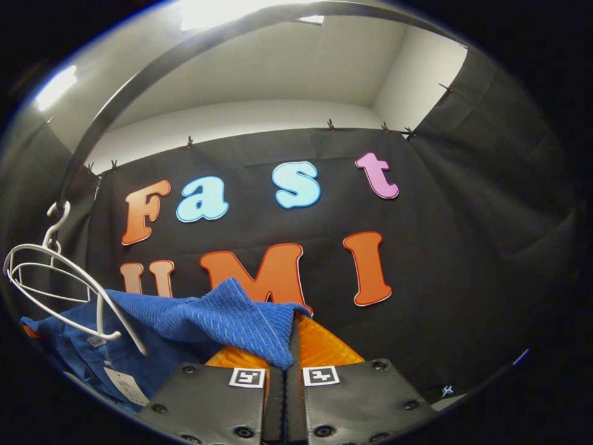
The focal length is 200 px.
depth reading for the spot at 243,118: 1711 mm
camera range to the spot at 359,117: 1998 mm
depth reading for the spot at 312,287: 649 mm
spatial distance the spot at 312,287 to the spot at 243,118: 1895 mm
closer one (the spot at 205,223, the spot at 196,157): the spot at 205,223
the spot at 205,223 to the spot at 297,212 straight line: 368 mm
